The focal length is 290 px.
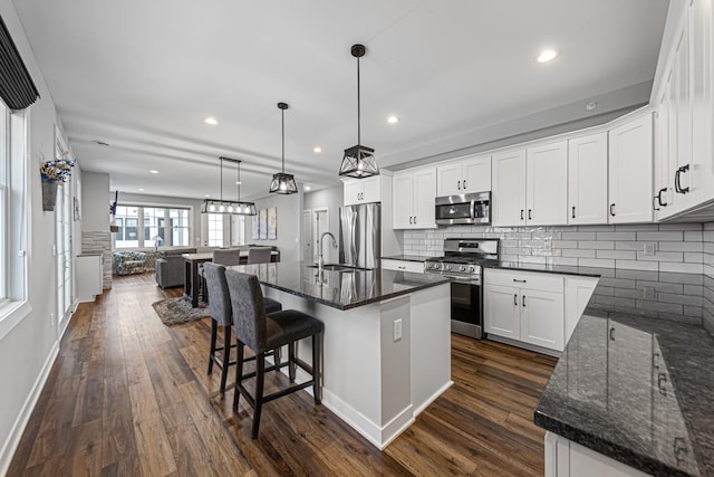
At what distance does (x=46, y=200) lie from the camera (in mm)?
2473

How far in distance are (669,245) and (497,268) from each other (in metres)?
1.48

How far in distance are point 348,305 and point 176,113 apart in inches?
128

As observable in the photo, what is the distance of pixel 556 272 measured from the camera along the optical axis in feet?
9.55

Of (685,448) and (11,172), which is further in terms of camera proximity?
(11,172)

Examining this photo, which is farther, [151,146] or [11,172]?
[151,146]

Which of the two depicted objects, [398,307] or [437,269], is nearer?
[398,307]

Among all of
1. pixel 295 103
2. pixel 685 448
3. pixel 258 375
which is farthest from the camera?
pixel 295 103

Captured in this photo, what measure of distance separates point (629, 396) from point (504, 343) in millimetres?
2932

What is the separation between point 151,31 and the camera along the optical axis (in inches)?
79.6

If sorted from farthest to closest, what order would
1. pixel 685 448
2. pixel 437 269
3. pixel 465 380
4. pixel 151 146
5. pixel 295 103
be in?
pixel 151 146
pixel 437 269
pixel 295 103
pixel 465 380
pixel 685 448

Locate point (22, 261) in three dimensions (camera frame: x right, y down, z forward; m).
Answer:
(-2.33, 0.16, 2.05)

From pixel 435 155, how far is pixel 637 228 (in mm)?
2478

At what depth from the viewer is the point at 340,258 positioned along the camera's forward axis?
5141mm

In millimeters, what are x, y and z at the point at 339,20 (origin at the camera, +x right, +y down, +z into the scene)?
(-113, -1420, 1921)

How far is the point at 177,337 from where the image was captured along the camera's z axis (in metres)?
3.54

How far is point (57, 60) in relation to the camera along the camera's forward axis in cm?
237

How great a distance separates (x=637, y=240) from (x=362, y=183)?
355 cm

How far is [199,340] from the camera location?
347 cm

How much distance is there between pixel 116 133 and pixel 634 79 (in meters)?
5.88

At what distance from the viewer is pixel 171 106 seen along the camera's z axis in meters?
3.17

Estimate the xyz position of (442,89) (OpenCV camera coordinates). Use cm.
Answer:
(81, -141, 280)

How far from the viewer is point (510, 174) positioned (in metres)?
3.52
